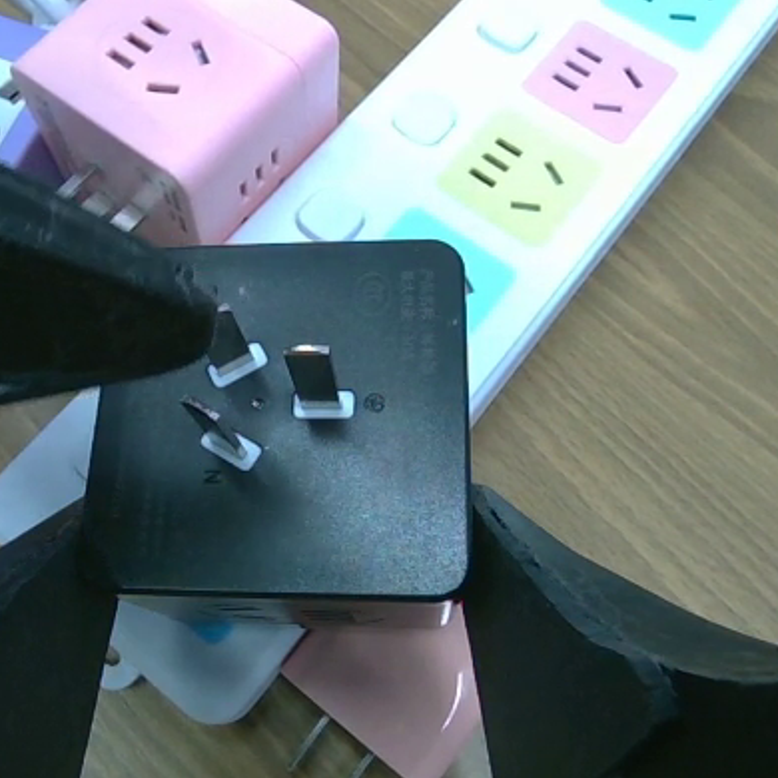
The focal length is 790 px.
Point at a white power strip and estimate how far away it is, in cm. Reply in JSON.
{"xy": [537, 118], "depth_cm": 21.8}
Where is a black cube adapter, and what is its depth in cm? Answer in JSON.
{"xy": [280, 479], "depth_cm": 12.2}
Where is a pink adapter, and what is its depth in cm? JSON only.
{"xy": [178, 94], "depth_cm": 18.6}
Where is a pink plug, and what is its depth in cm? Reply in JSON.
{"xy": [395, 687], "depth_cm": 17.1}
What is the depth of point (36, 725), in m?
0.104
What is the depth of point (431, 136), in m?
0.217
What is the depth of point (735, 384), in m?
0.222
